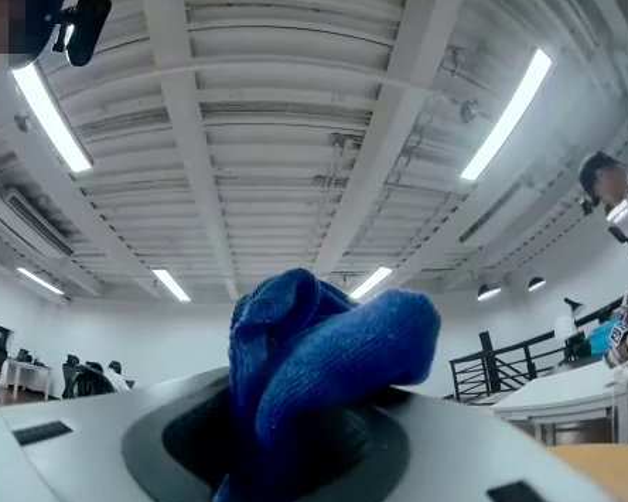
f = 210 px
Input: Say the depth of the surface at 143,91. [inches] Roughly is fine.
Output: About 42 inches
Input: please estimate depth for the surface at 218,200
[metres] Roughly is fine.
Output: About 2.08 metres
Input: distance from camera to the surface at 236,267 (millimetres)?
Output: About 3442 millimetres
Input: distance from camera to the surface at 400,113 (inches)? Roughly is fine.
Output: About 54 inches
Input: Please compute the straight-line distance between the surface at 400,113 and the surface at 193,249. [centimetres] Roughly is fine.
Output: About 303 centimetres
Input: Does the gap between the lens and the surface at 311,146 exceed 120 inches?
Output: No
